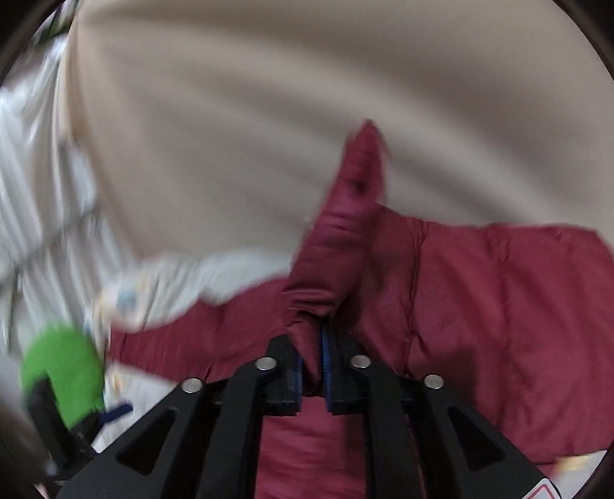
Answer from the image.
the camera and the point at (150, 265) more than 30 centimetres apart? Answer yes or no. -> Yes
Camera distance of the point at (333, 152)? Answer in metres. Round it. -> 0.27 metres
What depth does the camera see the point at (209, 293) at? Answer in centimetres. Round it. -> 47 centimetres
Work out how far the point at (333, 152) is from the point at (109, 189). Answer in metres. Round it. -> 0.73 metres
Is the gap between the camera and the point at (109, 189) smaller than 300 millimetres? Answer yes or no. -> No
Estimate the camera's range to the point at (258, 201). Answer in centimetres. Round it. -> 38 centimetres
